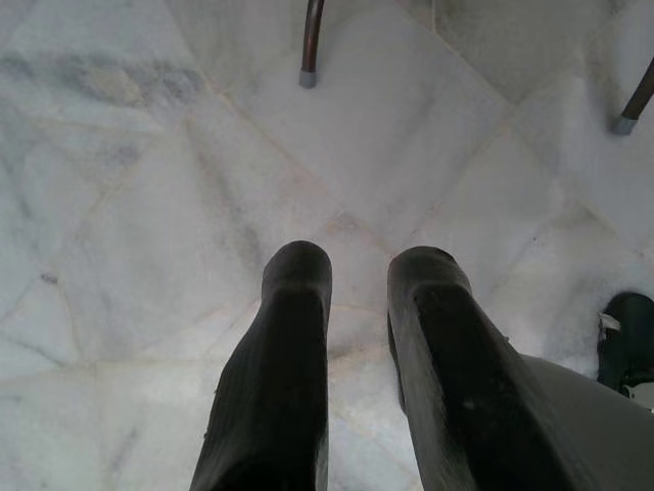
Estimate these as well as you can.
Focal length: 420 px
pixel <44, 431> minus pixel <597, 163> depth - 0.10 metres
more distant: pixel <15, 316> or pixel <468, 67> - pixel <15, 316>
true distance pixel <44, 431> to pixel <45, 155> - 0.46 metres
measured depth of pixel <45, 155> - 0.68 metres
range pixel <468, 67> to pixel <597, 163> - 0.23 metres
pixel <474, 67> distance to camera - 0.60 metres
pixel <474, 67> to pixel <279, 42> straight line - 0.29 metres
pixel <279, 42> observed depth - 0.63 metres
